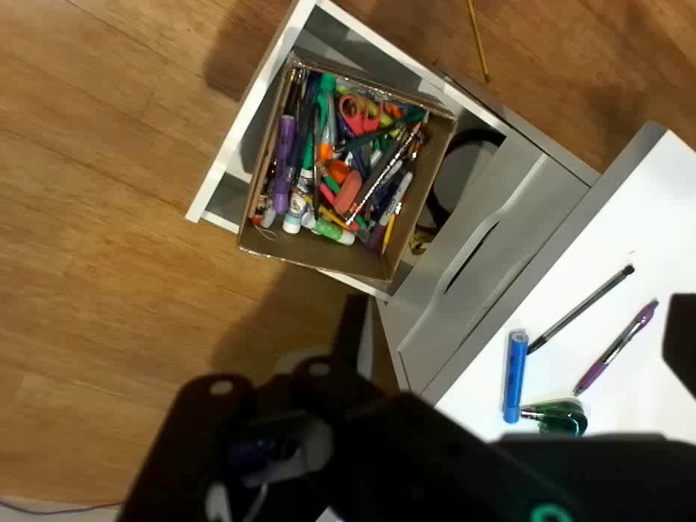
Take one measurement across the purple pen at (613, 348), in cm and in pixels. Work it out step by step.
Physical span ≈ 13.9 cm
Edge pixels: (574, 392), (658, 301)
Apparent span = √((658 - 574)² + (392 - 301)²) = 124 px
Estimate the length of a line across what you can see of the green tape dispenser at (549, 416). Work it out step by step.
Physical span ≈ 7.5 cm
Edge pixels: (520, 416), (586, 416)
Apparent span = 586 - 520 = 66 px
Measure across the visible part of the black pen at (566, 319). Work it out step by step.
Physical span ≈ 13.6 cm
Edge pixels: (528, 351), (632, 266)
Apparent span = √((632 - 528)² + (351 - 266)²) = 134 px
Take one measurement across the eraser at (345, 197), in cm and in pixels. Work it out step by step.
Physical span ≈ 5.9 cm
Edge pixels: (338, 212), (358, 171)
Apparent span = √((358 - 338)² + (212 - 171)²) = 46 px
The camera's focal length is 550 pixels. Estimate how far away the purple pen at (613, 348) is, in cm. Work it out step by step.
Distance = focal length · physical span / apparent span = 550 · 13.9 / 124 = 61.7 cm
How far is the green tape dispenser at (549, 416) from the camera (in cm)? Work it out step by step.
Distance = focal length · physical span / apparent span = 550 · 7.5 / 66 = 62.5 cm
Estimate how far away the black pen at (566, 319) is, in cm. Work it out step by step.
Distance = focal length · physical span / apparent span = 550 · 13.6 / 134 = 55.8 cm
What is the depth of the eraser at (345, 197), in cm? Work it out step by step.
Distance = focal length · physical span / apparent span = 550 · 5.9 / 46 = 70.5 cm
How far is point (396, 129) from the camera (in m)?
0.685
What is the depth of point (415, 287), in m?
0.774
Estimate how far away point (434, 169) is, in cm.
65.9
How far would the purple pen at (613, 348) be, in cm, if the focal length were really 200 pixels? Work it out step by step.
Distance = focal length · physical span / apparent span = 200 · 13.9 / 124 = 22.4 cm
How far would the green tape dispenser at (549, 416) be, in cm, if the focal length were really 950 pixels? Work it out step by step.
Distance = focal length · physical span / apparent span = 950 · 7.5 / 66 = 108.0 cm
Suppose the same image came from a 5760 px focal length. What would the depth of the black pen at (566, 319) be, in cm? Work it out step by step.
Distance = focal length · physical span / apparent span = 5760 · 13.6 / 134 = 584.6 cm
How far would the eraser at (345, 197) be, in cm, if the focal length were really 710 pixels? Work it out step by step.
Distance = focal length · physical span / apparent span = 710 · 5.9 / 46 = 91.1 cm
